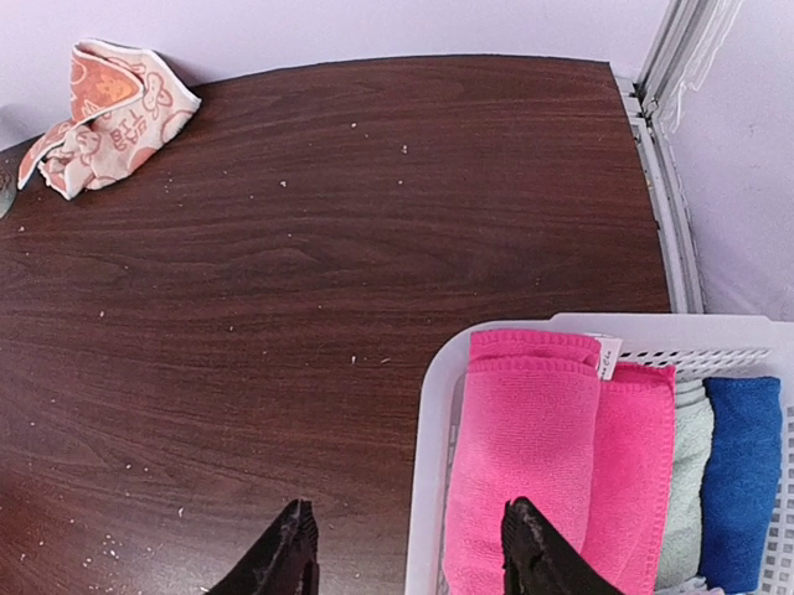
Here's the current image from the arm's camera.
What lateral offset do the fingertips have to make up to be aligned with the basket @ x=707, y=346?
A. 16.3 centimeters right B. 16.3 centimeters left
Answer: A
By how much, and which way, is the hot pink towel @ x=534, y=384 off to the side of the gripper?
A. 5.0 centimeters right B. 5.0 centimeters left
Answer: A
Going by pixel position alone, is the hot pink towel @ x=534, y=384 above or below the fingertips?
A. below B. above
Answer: B
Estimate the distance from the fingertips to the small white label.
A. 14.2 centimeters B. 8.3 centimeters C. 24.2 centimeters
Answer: A
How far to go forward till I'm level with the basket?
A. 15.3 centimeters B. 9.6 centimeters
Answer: B
